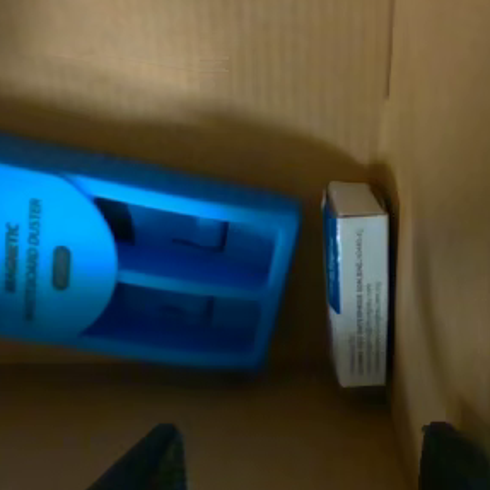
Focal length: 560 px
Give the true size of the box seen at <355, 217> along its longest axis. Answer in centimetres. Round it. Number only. 6
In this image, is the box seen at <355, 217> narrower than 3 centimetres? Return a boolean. true
